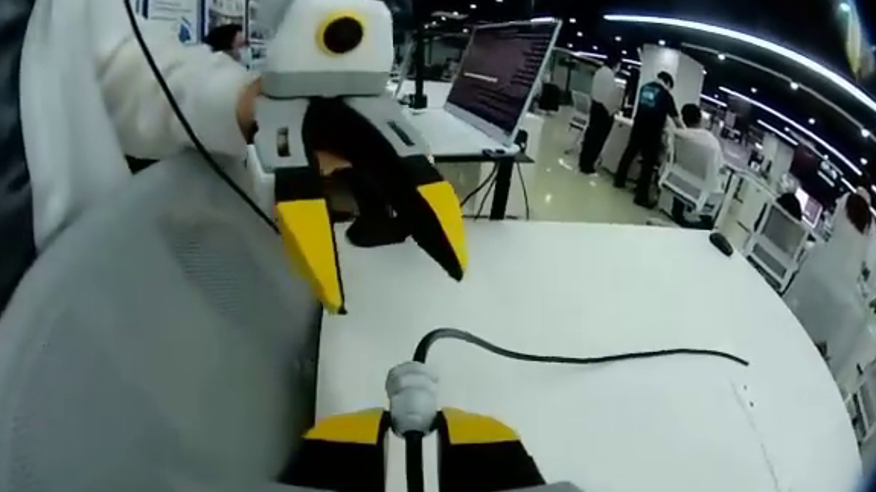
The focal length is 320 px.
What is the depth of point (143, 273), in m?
0.170
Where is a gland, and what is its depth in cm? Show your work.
Pixel: (410, 392)
Edge pixels: (388, 401), (437, 396)
Apparent size = sqrt((437 - 388)**2 + (401 - 396)**2) = 49 px
Physical size ~ 2.0 cm
Distance from the camera = focal length * physical size / apparent size = 320 * 2.0 / 49 = 13.1 cm
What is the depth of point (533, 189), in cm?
273.1
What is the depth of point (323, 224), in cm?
12.9
